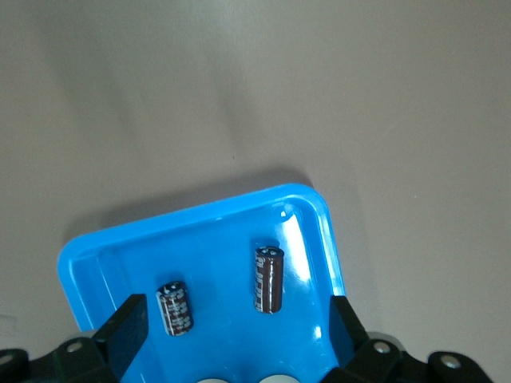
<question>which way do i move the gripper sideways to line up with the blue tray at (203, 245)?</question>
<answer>left</answer>
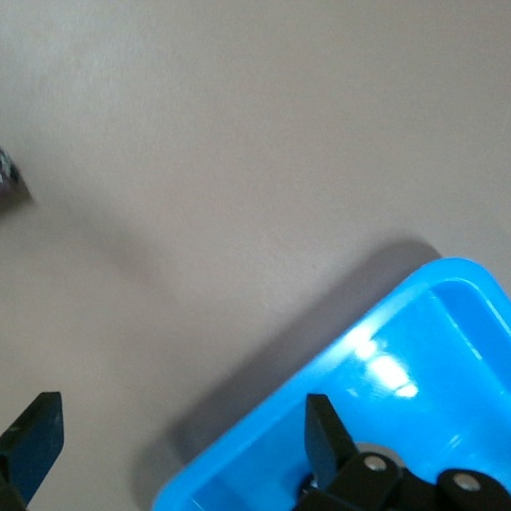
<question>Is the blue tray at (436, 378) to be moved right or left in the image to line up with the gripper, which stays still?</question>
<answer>left</answer>
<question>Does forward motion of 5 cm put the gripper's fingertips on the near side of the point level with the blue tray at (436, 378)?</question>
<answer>Yes.</answer>
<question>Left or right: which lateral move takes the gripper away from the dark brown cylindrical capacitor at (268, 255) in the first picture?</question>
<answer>left</answer>
